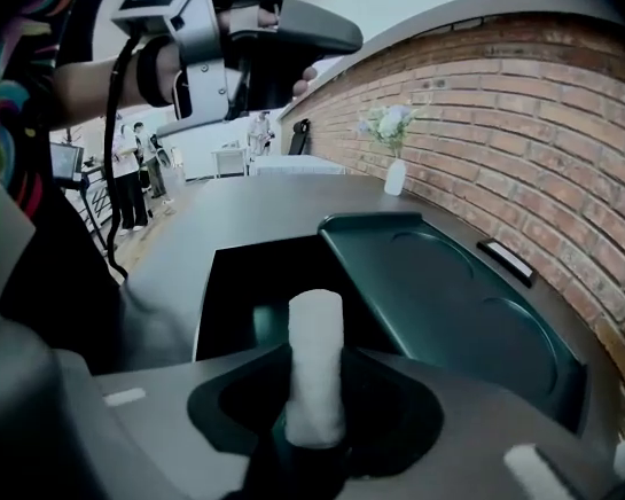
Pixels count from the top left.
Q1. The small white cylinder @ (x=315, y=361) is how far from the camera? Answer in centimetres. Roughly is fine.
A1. 9 cm

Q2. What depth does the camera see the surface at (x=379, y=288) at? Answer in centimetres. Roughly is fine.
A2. 11 cm

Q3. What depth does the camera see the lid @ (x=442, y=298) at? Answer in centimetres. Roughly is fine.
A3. 10 cm

